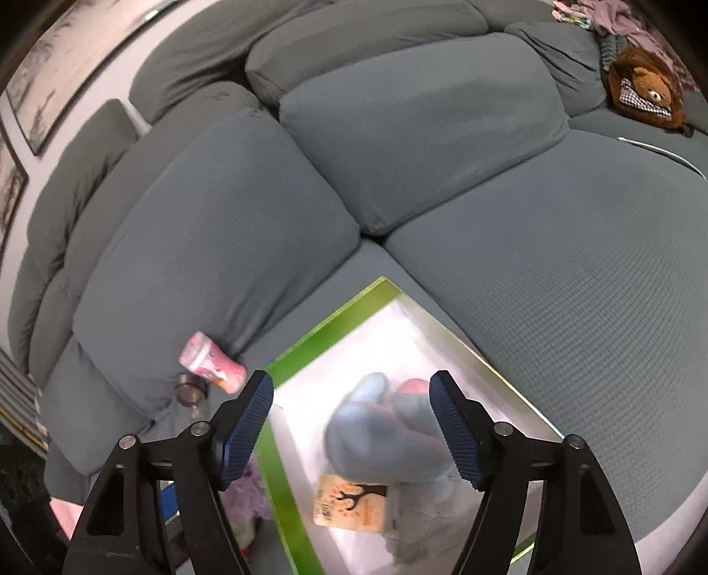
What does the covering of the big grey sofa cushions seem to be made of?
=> Ribbed woven fabric
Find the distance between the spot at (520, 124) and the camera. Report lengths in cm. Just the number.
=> 40.6
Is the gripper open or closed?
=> The gripper is open.
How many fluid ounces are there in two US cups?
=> There are 16 US fluid ounces in two US cups.
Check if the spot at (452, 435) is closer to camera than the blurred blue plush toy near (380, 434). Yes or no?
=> Yes
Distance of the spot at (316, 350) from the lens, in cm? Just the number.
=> 29.9
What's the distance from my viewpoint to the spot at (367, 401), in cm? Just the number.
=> 19.0
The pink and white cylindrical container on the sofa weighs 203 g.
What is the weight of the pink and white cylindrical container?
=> The pink and white cylindrical container weighs 203 g.
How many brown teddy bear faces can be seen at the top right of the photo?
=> There is one brown teddy bear face.
